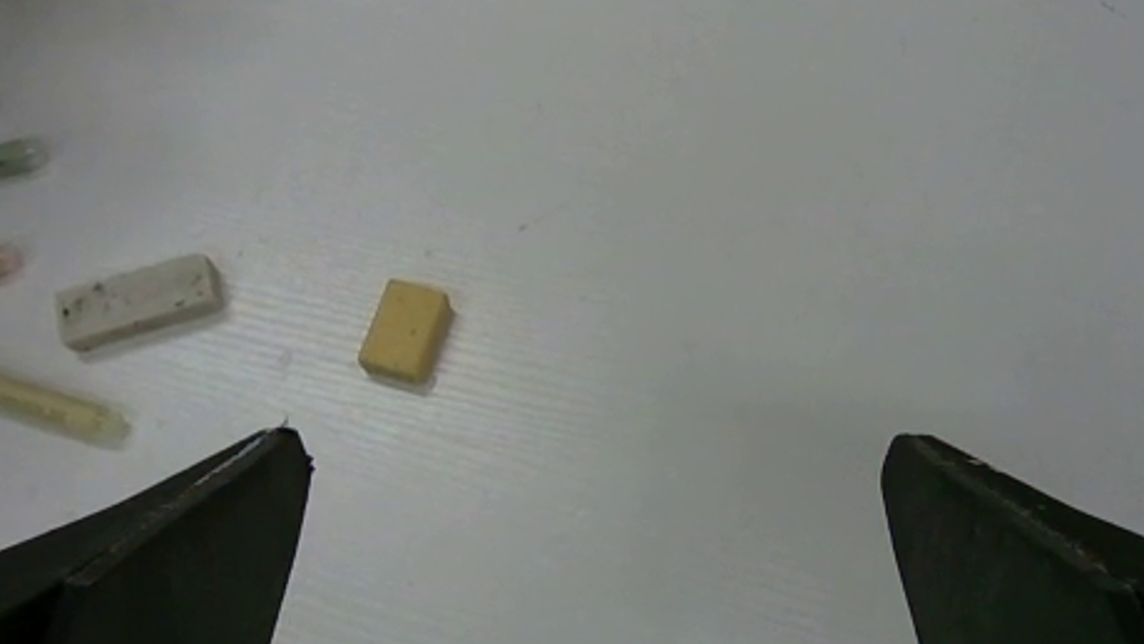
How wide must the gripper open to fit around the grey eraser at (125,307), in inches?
About 1 in.
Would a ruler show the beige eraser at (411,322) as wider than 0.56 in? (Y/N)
Y.
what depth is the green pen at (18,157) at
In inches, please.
About 15 in.
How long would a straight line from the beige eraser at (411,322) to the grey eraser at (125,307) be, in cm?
About 10 cm.
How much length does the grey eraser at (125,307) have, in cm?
About 6 cm.
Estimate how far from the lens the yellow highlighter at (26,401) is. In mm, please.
About 329 mm.
